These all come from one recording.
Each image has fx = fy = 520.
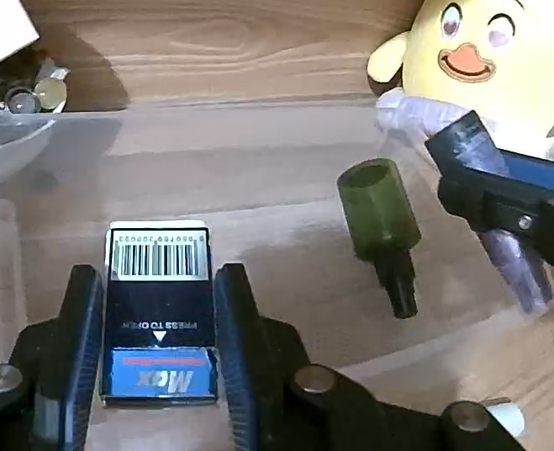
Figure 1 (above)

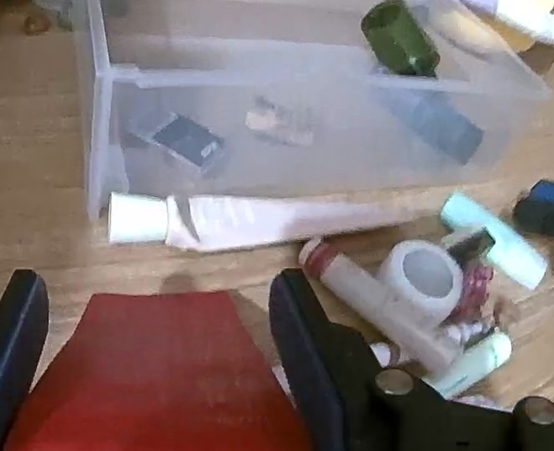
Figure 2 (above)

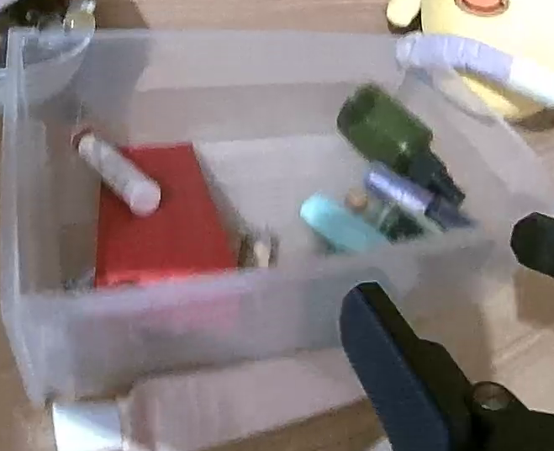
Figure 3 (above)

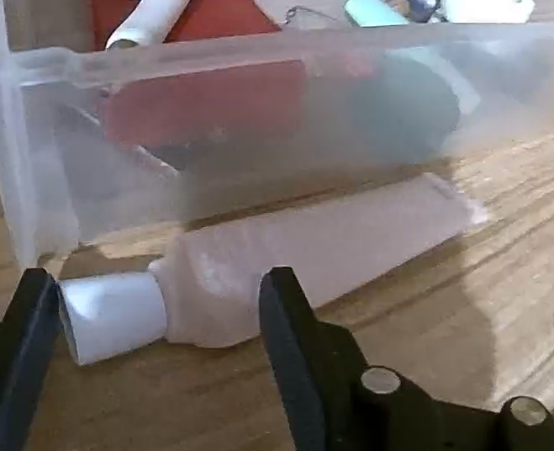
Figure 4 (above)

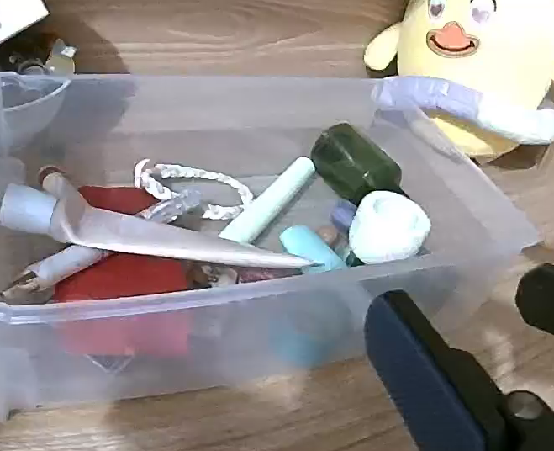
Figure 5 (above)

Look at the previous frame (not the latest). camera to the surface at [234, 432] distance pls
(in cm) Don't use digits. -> thirteen centimetres
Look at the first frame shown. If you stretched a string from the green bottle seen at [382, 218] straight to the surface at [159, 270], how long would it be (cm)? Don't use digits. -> twenty centimetres
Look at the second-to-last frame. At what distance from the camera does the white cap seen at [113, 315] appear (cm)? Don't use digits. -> twelve centimetres
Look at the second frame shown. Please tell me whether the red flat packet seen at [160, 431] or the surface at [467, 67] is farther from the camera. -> the surface at [467, 67]
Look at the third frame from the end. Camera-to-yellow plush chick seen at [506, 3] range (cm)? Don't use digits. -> thirty-four centimetres
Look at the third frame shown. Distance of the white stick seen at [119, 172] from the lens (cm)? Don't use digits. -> twenty-three centimetres
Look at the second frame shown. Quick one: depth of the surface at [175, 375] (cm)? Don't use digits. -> eleven centimetres
